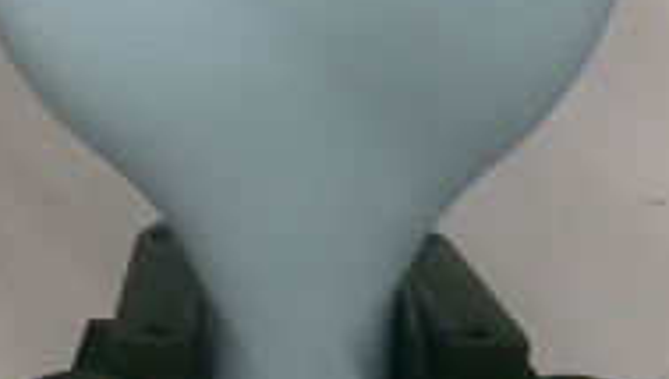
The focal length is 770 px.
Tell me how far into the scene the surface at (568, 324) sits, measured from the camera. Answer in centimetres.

I'd estimate 18.6 cm.

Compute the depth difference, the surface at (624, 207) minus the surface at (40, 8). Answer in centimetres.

The gap is 13.8 cm.

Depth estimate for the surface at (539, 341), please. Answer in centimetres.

18.4 cm or so.

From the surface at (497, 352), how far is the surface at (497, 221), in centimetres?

Roughly 12.5 cm in a straight line.

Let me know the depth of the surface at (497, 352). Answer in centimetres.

7.2 cm.

